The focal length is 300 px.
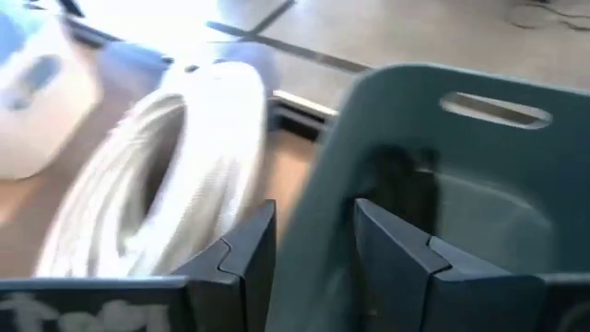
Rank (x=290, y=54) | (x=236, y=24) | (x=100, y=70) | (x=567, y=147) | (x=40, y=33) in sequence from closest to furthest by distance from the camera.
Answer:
(x=567, y=147), (x=40, y=33), (x=100, y=70), (x=290, y=54), (x=236, y=24)

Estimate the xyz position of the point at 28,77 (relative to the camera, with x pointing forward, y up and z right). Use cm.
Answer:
(23.7, 7.0, -21.2)

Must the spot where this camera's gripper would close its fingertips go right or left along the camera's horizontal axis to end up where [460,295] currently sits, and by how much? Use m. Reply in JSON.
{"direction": "right", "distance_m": 0.018}

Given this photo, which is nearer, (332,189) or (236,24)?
(332,189)

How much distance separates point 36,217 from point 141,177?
0.378 feet

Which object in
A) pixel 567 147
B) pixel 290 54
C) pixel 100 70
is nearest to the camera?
pixel 567 147

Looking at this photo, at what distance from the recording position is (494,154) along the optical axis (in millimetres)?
173

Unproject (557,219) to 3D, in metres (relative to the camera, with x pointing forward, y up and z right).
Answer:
(0.169, -0.031, 0.151)

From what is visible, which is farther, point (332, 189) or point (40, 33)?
point (40, 33)

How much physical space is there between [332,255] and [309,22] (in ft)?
6.78

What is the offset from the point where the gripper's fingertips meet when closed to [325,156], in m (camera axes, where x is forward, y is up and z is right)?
(0.035, 0.023, 0.005)

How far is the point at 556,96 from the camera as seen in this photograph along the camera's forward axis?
13.7cm

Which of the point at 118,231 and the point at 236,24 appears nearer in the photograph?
the point at 118,231

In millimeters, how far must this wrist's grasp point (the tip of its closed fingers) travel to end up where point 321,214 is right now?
50

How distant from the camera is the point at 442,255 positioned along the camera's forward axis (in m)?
0.07

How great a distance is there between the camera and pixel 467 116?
0.535 ft

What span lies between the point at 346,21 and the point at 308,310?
2084 millimetres

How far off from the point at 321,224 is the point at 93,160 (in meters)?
0.15

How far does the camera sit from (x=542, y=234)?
0.566ft

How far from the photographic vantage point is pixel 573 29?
5.622ft

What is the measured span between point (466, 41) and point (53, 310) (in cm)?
212.9

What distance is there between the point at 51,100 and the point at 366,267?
0.30 meters

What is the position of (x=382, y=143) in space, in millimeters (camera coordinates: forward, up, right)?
(194, 14, 58)

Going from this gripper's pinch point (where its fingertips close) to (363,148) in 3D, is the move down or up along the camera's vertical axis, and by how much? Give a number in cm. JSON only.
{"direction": "up", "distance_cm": 2.9}

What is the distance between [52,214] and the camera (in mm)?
239

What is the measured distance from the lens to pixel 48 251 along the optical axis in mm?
169

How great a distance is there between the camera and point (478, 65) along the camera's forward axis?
1.61 metres
